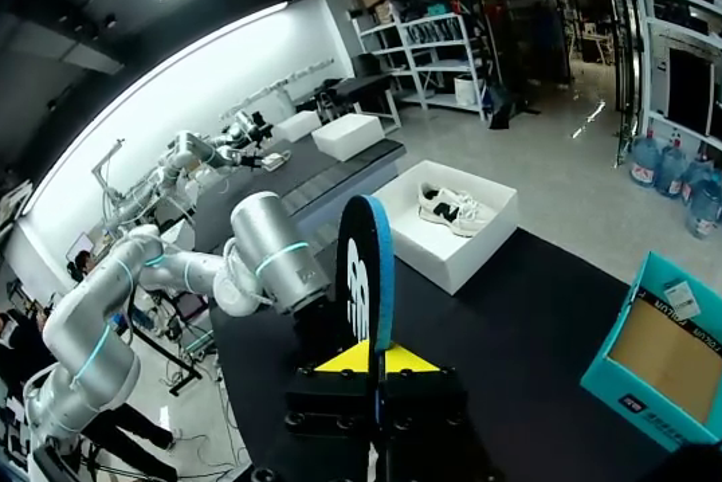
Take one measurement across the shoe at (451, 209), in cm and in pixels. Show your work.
Actual size ≈ 10.8 cm
Endpoints: (445, 223), (460, 192)
Size in pixels = √((460 − 445)² + (223 − 192)²) = 34 px
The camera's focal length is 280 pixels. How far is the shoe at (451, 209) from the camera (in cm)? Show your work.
Depth = focal length × actual size ÷ size in pixels = 280 × 10.8 ÷ 34 = 88.9 cm
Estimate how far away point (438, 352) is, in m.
0.596
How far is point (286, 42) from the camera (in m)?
3.618
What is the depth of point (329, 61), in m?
3.483
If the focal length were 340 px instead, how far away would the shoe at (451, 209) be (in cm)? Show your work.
Depth = focal length × actual size ÷ size in pixels = 340 × 10.8 ÷ 34 = 108.0 cm
